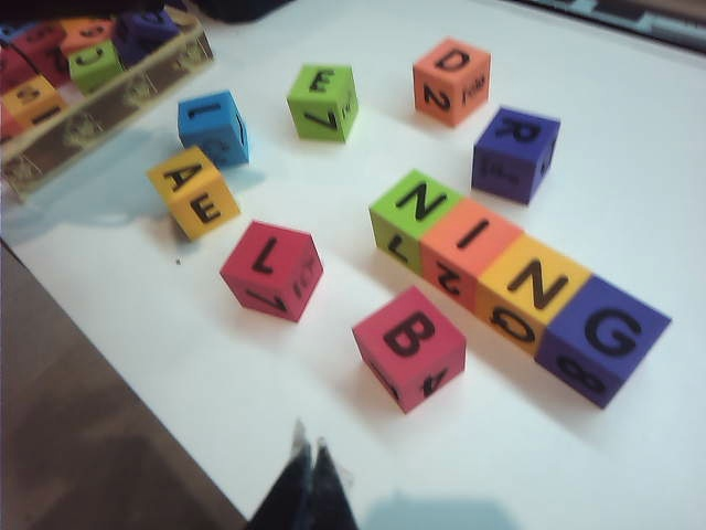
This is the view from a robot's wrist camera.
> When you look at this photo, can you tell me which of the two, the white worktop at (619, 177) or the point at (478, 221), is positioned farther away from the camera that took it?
the white worktop at (619, 177)
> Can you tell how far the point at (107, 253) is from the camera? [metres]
approximately 0.451 metres
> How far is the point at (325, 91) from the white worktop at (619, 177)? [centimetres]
approximately 26.3 centimetres
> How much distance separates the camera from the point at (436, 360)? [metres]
approximately 0.296 metres
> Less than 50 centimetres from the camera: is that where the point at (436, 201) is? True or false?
true
